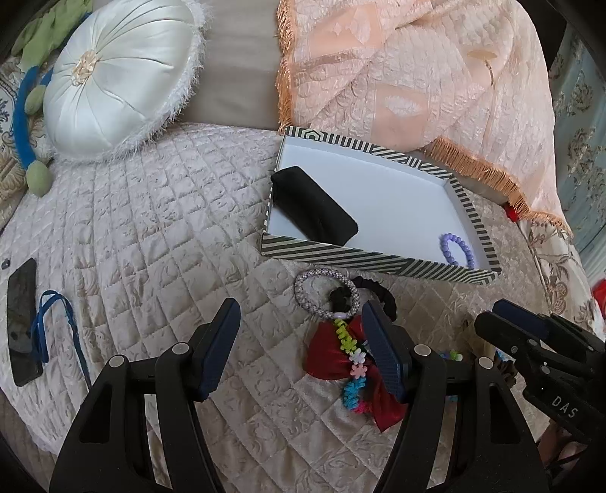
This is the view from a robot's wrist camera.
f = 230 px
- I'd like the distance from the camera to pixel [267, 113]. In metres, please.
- Roughly 0.408 m
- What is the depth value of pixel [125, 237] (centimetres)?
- Roughly 21.4 cm
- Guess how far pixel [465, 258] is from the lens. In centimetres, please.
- Roughly 28.9 cm
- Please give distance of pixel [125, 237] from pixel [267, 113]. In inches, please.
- Roughly 13.7 in
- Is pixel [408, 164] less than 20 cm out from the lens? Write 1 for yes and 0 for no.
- 0
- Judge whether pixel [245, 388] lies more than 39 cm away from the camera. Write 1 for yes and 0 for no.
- 0
